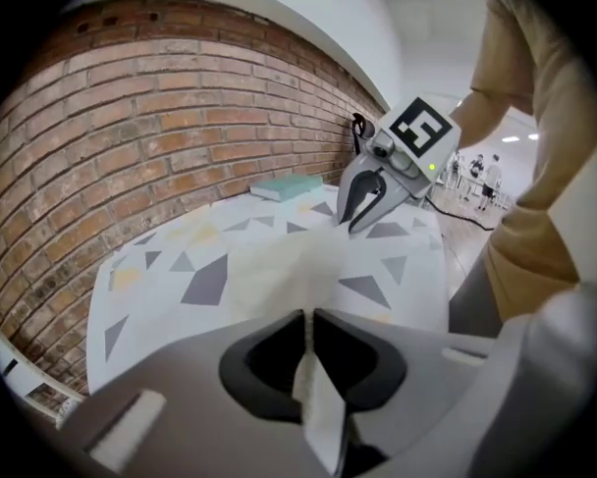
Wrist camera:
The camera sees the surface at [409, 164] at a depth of 13.5 centimeters.
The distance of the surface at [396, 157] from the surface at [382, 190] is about 4.6 centimeters.
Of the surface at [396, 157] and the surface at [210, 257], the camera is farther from the surface at [210, 257].
